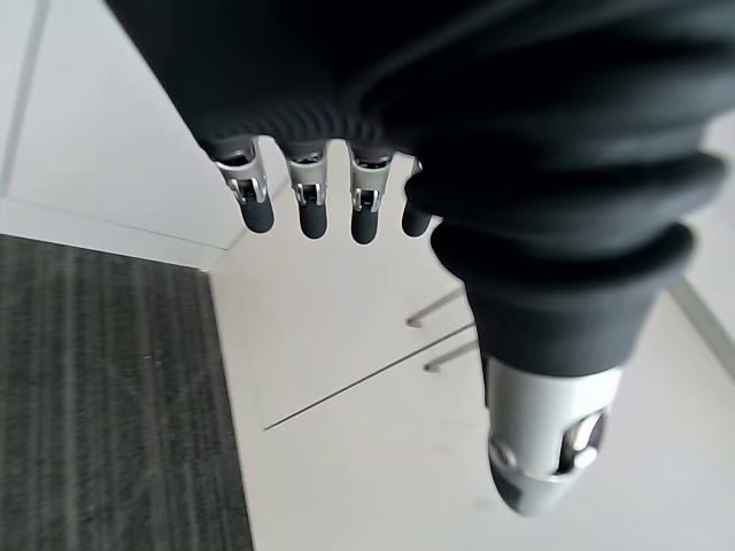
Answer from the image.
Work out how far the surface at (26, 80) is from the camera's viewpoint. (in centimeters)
43.0
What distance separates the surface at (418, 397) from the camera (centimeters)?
45.7
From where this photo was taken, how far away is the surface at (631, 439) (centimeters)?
31.1
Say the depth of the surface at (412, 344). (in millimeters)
470
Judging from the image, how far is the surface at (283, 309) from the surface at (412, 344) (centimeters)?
30.4
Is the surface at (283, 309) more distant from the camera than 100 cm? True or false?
False.
